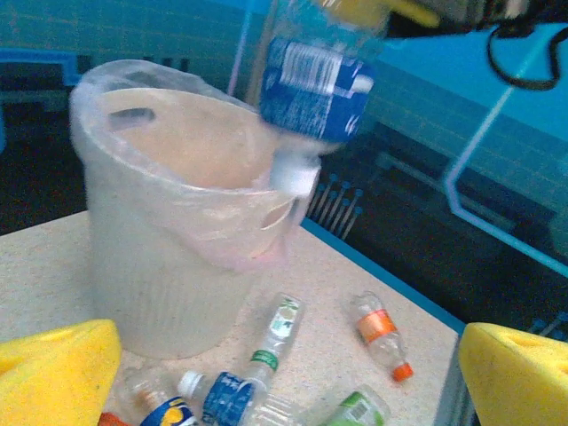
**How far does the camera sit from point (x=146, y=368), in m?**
The photo places point (x=146, y=368) at a depth of 0.431 meters.

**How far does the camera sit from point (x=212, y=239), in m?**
The photo places point (x=212, y=239) at a depth of 0.332 meters.

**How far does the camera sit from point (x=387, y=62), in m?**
The photo places point (x=387, y=62) at a depth of 0.694 meters.

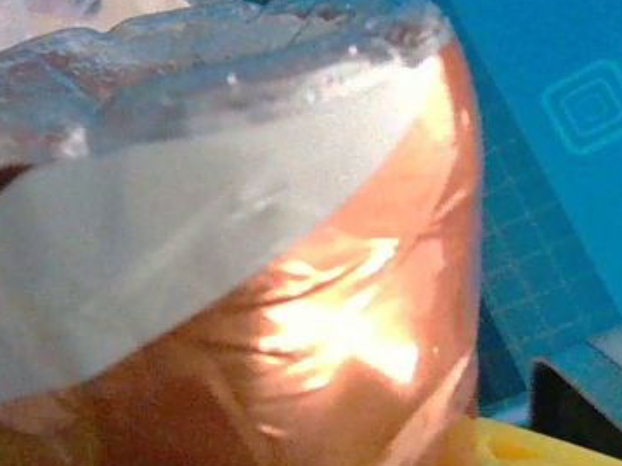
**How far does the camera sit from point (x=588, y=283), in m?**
The photo places point (x=588, y=283) at a depth of 0.673 meters.

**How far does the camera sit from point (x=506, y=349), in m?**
The photo places point (x=506, y=349) at a depth of 0.707 meters.

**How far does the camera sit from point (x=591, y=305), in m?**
The photo places point (x=591, y=305) at a depth of 0.674 meters.

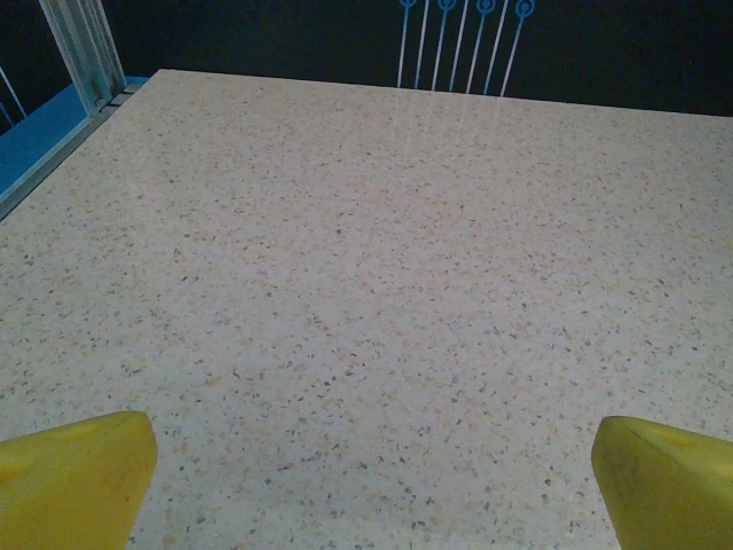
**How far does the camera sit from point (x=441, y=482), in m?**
The photo places point (x=441, y=482) at a depth of 0.188 meters.

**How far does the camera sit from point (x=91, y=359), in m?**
The photo places point (x=91, y=359) at a depth of 0.221 meters.

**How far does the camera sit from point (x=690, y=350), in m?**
The photo places point (x=690, y=350) at a depth of 0.246 meters.

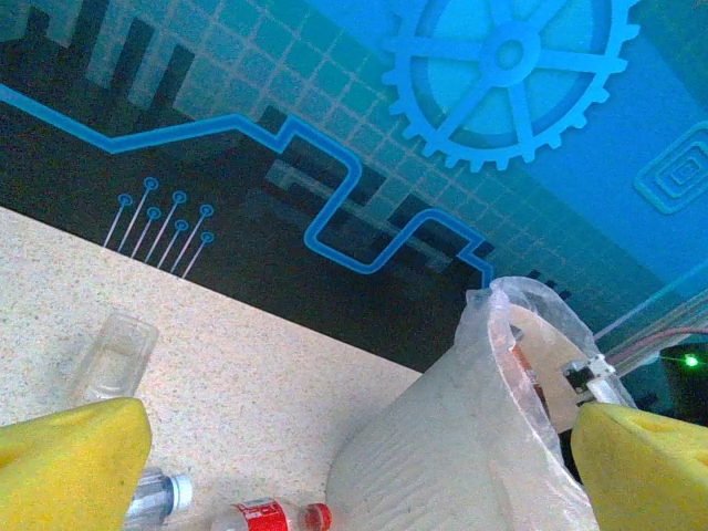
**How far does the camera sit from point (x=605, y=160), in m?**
The photo places point (x=605, y=160) at a depth of 0.579 meters.

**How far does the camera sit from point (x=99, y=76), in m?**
The photo places point (x=99, y=76) at a depth of 0.452 meters.

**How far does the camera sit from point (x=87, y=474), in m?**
The photo places point (x=87, y=474) at a depth of 0.075 meters.

